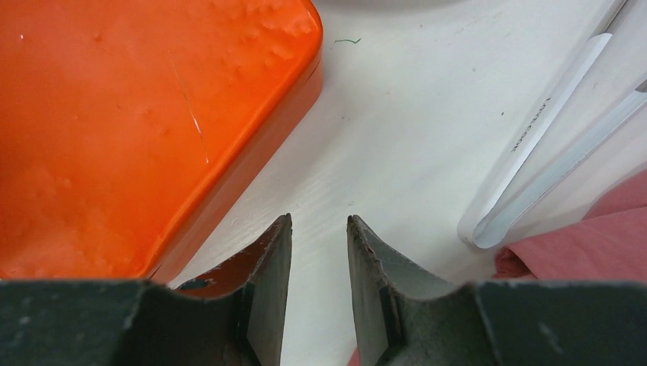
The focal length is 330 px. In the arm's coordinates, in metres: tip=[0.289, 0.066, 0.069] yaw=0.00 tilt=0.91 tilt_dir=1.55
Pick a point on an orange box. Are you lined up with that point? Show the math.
Orange box: pixel (160, 91)
Spot straight below the gripper: (316, 212)
Offset right in the picture ≈ -0.071 m
Offset up in the picture ≈ 0.059 m
Picture right, in the arm's axes = (cos(yaw), sin(yaw)) = (cos(0.00), sin(0.00)) = (1.000, 0.000)
Picture up, in the arm's axes = (-sin(yaw), cos(yaw)) = (0.000, 1.000)
Move = offset right × picture right + offset up × picture up = -0.071 × (1.000, 0.000) + 0.059 × (0.000, 1.000) = (-0.071, 0.059) m
New position = tip + move = (0.289, 0.066) + (-0.071, 0.059) = (0.218, 0.125) m
Length of the move = √((-0.071)² + 0.059²) = 0.092 m
Lined up (within 0.02 m)? 0.092 ≥ 0.02, so no
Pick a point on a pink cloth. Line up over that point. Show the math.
Pink cloth: pixel (596, 249)
Spot straight below the gripper: (316, 212)
Offset right in the picture ≈ 0.152 m
Offset up in the picture ≈ -0.018 m
Picture right, in the arm's axes = (cos(yaw), sin(yaw)) = (cos(0.00), sin(0.00)) = (1.000, 0.000)
Picture up, in the arm's axes = (-sin(yaw), cos(yaw)) = (0.000, 1.000)
Move = offset right × picture right + offset up × picture up = 0.152 × (1.000, 0.000) + (-0.018) × (0.000, 1.000) = (0.152, -0.018) m
New position = tip + move = (0.289, 0.066) + (0.152, -0.018) = (0.441, 0.048) m
Length of the move = √(0.152² + (-0.018)²) = 0.153 m
Already lined up (within 0.02 m)? 0.153 ≥ 0.02, so no
